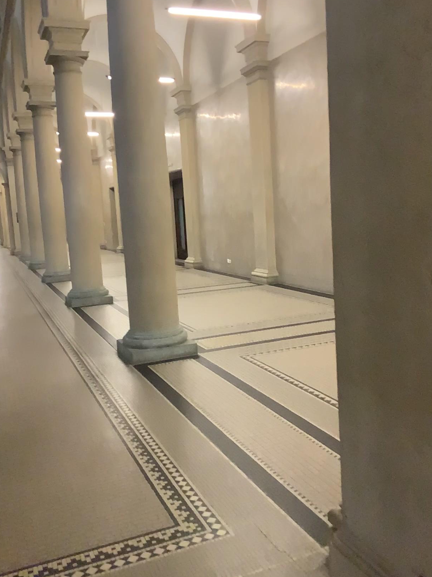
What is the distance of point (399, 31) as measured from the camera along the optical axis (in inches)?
63.7

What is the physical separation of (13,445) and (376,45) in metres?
3.41

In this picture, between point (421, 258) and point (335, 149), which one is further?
point (335, 149)

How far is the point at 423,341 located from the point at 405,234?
32cm

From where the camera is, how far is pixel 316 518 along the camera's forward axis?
2.81 m

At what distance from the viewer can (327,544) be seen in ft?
8.30

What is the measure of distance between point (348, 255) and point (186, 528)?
162cm

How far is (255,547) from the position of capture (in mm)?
2589

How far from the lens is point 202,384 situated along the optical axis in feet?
16.0

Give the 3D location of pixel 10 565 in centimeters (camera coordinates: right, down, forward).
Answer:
(-91, 123, 257)

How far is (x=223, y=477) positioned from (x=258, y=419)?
0.87 metres

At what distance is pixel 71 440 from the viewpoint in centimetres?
394

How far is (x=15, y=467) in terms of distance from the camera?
3.60 meters

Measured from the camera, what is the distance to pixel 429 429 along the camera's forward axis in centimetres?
170

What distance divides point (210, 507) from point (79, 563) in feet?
2.34

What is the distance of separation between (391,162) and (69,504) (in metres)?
2.45

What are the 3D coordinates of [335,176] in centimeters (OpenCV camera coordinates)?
(42, -40, 200)

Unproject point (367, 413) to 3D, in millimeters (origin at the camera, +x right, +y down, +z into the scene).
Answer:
(531, 437, 1992)

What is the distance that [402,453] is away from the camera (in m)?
1.82
